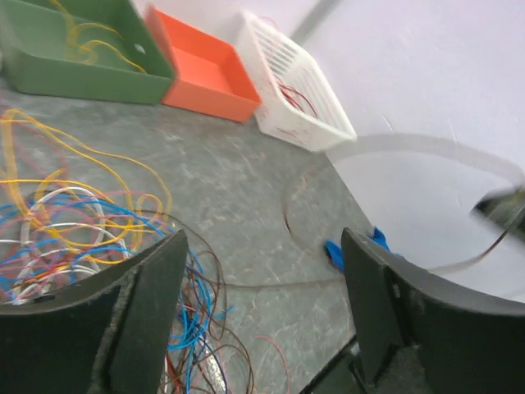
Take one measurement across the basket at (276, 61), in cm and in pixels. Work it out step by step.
Actual size ≈ 35.4 cm
Edge pixels: (243, 16), (319, 150)
Apparent size = √((319 - 243)² + (150 - 16)²) = 154 px
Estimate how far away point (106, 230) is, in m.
0.349
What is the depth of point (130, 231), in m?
0.367
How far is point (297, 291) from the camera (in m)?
0.494
